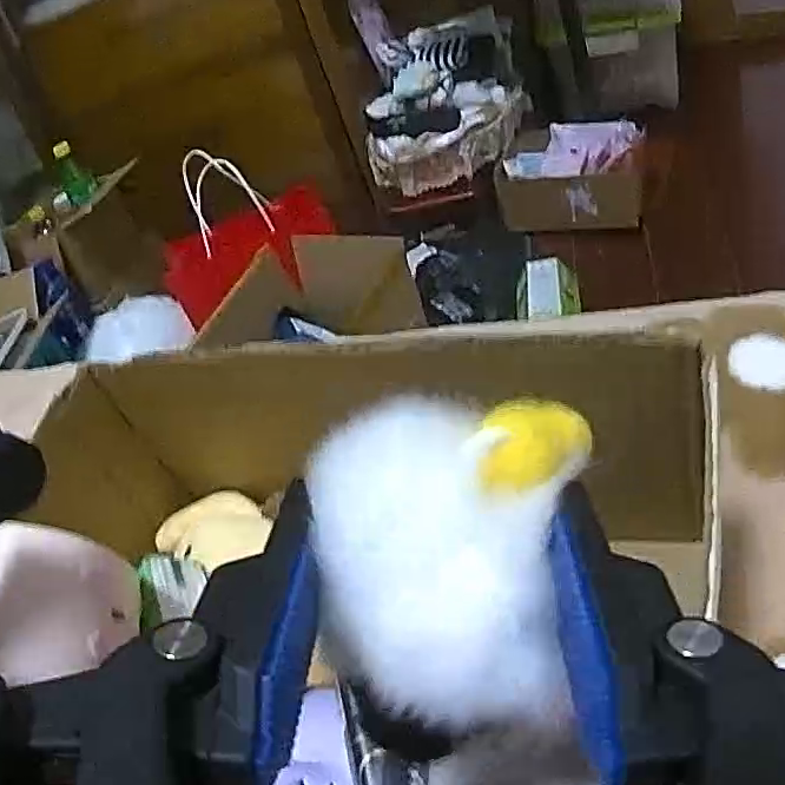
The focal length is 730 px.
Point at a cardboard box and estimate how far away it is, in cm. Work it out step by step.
Pixel: (605, 200)
Endpoints: (498, 201), (641, 189)
Size in the image = sqrt((641 - 498)^2 + (201 - 189)^2) = 144 px
True size: about 23.4 cm
Distance = focal length * true size / size in the image = 730 * 23.4 / 144 = 118.6 cm
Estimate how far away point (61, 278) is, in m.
1.033
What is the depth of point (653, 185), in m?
1.271
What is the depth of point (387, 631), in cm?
9.4
